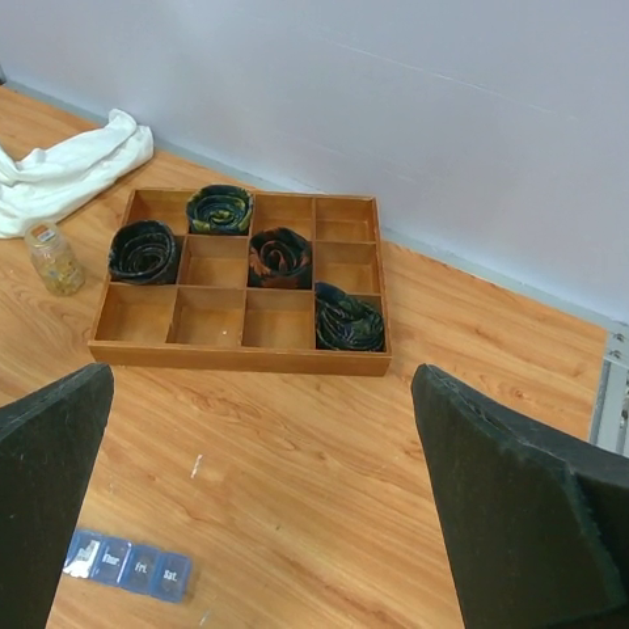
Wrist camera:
How far apart are the jaw tips and the blue pill-organizer strip? Answer: About 408 mm
